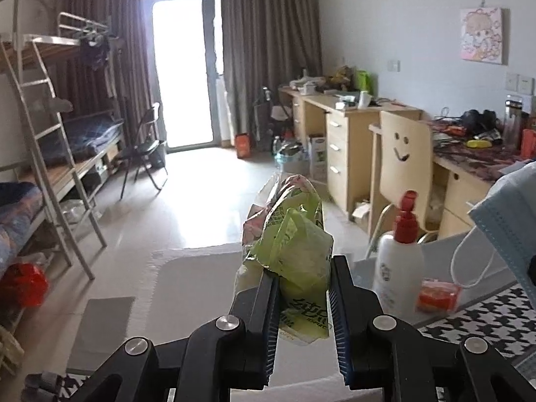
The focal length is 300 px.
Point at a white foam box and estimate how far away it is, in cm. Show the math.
Position in the image: (317, 143)
Edges: (317, 136), (317, 180)
Size in pixels = 180 - 136 = 44 px
True size: about 38.3 cm
Distance from the camera = focal length * true size / size in pixels = 300 * 38.3 / 44 = 261.1 cm
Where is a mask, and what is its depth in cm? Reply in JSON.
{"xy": [524, 216], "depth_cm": 11.6}
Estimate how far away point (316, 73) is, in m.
3.573
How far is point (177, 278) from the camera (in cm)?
26.2
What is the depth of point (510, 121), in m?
1.038
